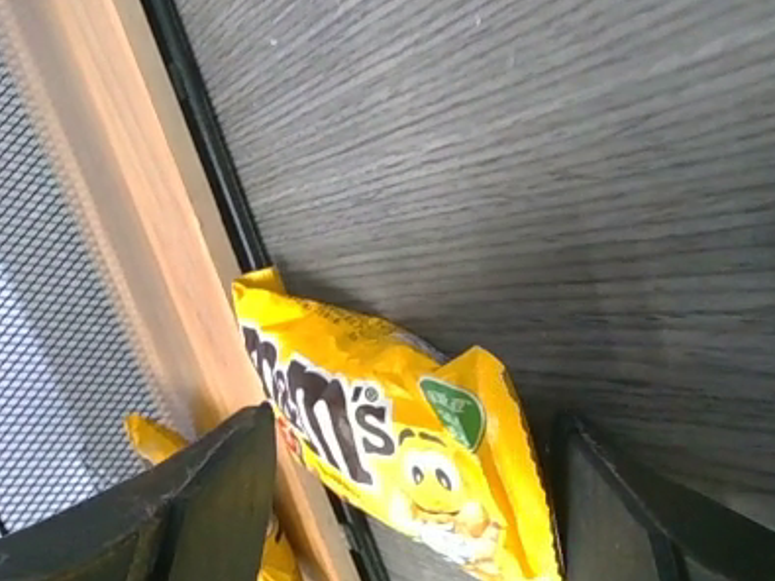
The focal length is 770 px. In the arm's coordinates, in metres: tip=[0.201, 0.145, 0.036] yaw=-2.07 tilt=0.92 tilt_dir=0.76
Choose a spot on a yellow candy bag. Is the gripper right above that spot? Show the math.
Yellow candy bag: pixel (416, 436)
Spot straight below the gripper: (408, 425)
Offset right in the image ≈ 0.006 m
Offset up in the image ≈ 0.003 m
Image right, in the arm's axes = (cos(yaw), sin(yaw)) = (cos(-2.07), sin(-2.07)) = (-0.479, -0.878)
Image up, in the arm's axes = (-sin(yaw), cos(yaw)) = (0.878, -0.479)
Move = offset right × image right + offset up × image up = 0.006 × (-0.479, -0.878) + 0.003 × (0.878, -0.479) = (0.000, -0.007) m
Target = tip + move = (0.201, 0.145) + (0.000, -0.007) = (0.201, 0.138) m
Distance to move = √(0.000² + (-0.007)²) = 0.007 m
Lined up (within 0.02 m)? 0.007 < 0.02, so yes
